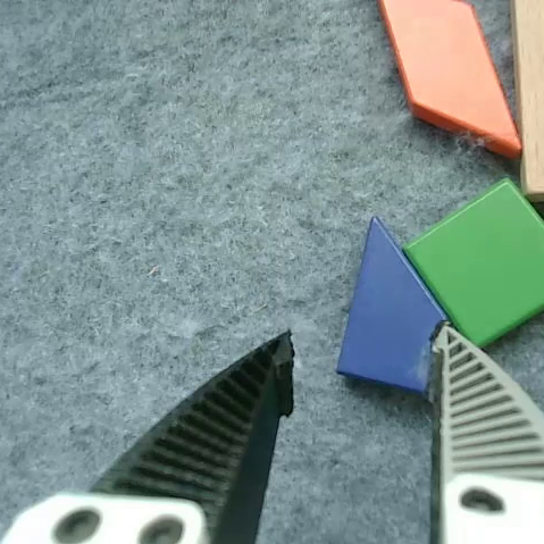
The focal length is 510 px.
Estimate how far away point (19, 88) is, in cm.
20.1
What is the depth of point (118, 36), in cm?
19.4
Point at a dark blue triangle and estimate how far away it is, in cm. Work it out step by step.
Pixel: (384, 307)
Edges: (353, 295), (446, 317)
Size in pixels = sqrt((446 - 353)^2 + (317 - 295)^2) = 96 px
True size: about 2.6 cm
Distance = focal length * true size / size in pixels = 510 * 2.6 / 96 = 13.8 cm
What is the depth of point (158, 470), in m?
0.083
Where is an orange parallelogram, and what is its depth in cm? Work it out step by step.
Pixel: (449, 68)
Edges: (405, 93), (493, 63)
Size in pixels = sqrt((493 - 405)^2 + (93 - 63)^2) = 93 px
True size: about 2.6 cm
Distance = focal length * true size / size in pixels = 510 * 2.6 / 93 = 14.3 cm
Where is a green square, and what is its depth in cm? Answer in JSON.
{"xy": [492, 261], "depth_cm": 13.7}
